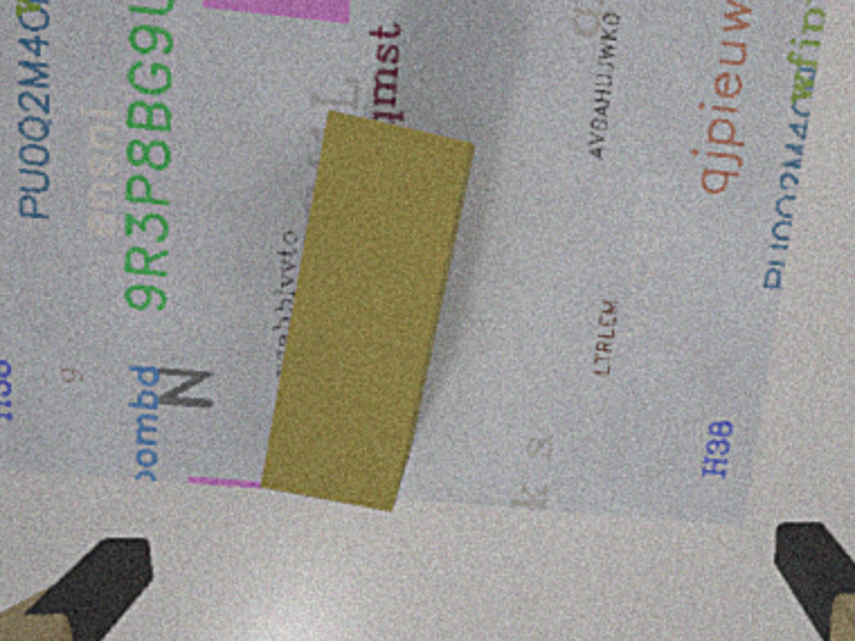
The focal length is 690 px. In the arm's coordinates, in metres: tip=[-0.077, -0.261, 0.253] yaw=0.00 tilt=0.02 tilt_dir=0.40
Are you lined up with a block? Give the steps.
Block: pixel (365, 311)
Going straight down, the gripper lands at: (487, 306)
Error right in the image ~ -0.045 m
Error up in the image ~ 0.012 m
Image right, in the arm's axes = (cos(yaw), sin(yaw)) = (cos(0.00), sin(0.00)) = (1.000, 0.000)
Image up, in the arm's axes = (-sin(yaw), cos(yaw)) = (0.000, 1.000)
Move = error right * image right + error up * image up = -0.045 * (1.000, 0.000) + 0.012 * (0.000, 1.000) = (-0.045, 0.012) m
New position = tip + move = (-0.077, -0.261) + (-0.045, 0.012) = (-0.122, -0.249) m
Length of the move = sqrt((-0.045)**2 + 0.012**2) = 0.047 m
Lined up (within 0.02 m)? 0.047 >= 0.02, so no
